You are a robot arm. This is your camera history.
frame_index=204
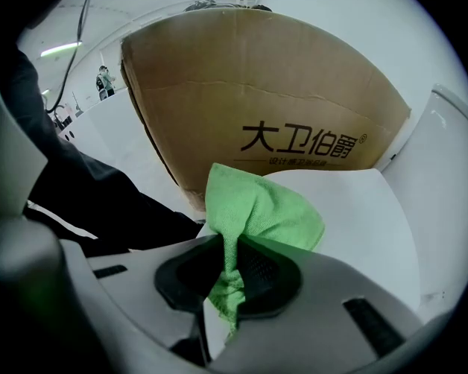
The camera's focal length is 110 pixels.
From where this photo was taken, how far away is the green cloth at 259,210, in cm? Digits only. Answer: 11.4
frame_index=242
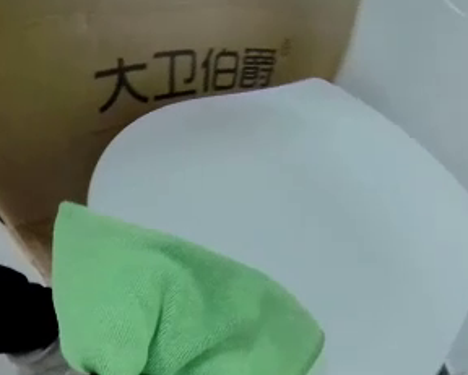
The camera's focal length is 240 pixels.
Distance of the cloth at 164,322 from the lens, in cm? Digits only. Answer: 9.7
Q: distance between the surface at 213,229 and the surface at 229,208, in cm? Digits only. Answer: 2.5
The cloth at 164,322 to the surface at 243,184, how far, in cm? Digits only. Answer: 14.3
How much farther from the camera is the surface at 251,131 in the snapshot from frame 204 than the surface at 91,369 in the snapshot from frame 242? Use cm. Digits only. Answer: 14.6
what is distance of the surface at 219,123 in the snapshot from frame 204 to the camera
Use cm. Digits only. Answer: 20.0
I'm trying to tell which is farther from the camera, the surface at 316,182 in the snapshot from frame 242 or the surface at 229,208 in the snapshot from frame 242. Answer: surface at 316,182 in the snapshot from frame 242
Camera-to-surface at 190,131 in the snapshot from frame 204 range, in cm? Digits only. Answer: 21.3
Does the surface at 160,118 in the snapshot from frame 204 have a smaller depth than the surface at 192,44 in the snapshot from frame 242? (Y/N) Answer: Y
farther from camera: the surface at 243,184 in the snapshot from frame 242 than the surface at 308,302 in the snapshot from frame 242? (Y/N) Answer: Y
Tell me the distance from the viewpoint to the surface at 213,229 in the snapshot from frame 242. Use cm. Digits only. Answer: 17.9
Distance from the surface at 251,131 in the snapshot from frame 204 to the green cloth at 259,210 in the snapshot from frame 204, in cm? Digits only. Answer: 17.2
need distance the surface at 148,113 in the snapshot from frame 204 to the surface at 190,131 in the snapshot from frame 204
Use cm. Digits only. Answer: 9.9
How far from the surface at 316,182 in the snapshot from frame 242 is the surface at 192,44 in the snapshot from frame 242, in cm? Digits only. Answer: 27.8
